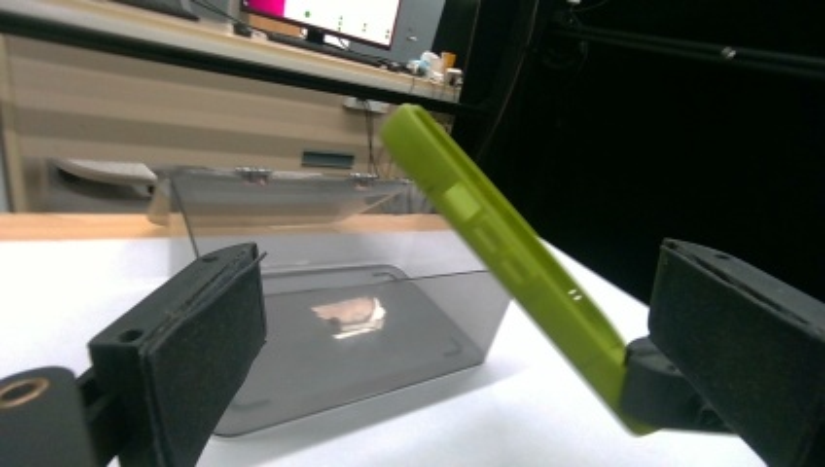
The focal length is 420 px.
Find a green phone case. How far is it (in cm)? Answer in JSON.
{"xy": [485, 218], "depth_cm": 13.4}
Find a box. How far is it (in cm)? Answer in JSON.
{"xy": [388, 302], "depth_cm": 25.1}
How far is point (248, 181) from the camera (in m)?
0.344
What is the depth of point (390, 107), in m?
1.605
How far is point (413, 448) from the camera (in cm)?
26.1
